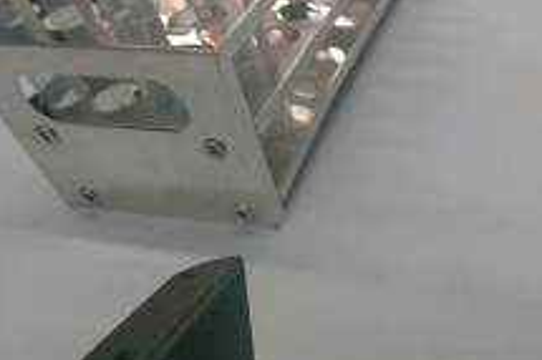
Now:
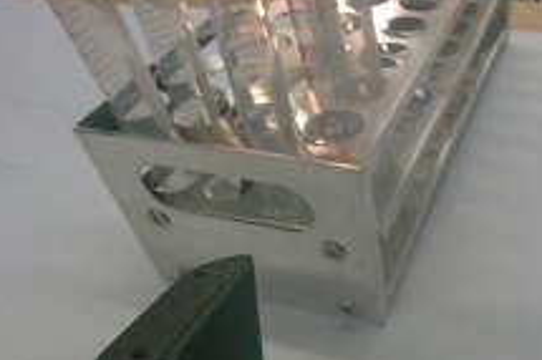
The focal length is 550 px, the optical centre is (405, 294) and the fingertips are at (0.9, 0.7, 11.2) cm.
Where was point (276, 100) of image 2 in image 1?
[142, 0]
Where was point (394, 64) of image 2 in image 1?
out of view
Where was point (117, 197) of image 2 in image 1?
[1, 115]
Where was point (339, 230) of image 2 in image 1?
[213, 123]
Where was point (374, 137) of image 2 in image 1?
[234, 24]
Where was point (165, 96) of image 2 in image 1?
[36, 6]
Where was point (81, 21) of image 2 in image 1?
out of view
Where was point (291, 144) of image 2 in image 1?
[153, 36]
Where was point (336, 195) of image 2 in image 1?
[201, 83]
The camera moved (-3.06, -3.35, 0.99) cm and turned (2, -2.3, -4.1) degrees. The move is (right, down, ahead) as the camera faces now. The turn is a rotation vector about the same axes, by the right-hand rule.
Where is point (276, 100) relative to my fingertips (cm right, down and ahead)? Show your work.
Match in image 1: (142, 0)
Lens distortion: small
Without the rotation = (142, 0) rotated by (-2, 2.3, 4.1) degrees = (193, 12)
Parallax in y = 12 − 100 = -88 px
Pixels from centre = 12 − 294 = -282 px
Depth = (focal length × move down − pixels from centre × move ahead) / parallax = (550 × (-3.35) − (-282) × 0.99) / (-88) = (-1842.5 − (-279.18)) / (-88) = -1563.32 / (-88) = 17.8 cm
Right of the camera = (x − centre x) × depth / focal length = (276 − 405) × 17.8 / 550 = -4.2 cm
Down from the camera = (y − centre y) × depth / focal length = (100 − 294) × 17.8 / 550 = -6.3 cm
From the fingertips = (right, down, depth) − fingertips = (-4.2, -6.3, 17.8) − (0.9, 0.7, 11.2) = (-5.1, -7.0, 6.6) cm
Between the fingers? no
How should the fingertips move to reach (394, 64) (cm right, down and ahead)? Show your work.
Match in image 1: out of view, so can't triangulate
Depth ≈ 19.0 cm
Right of the camera = (x − centre x) × depth / focal length = (394 − 405) × 19.0 / 550 = -0.4 cm
Down from the camera = (y − centre y) × depth / focal length = (64 − 294) × 19.0 / 550 = -7.9 cm
From the fingertips = (right, down, depth) − fingertips = (-0.4, -7.9, 19.0) − (0.9, 0.7, 11.2) = (-1.3, -8.6, 7.8) cm
Between the fingers? no
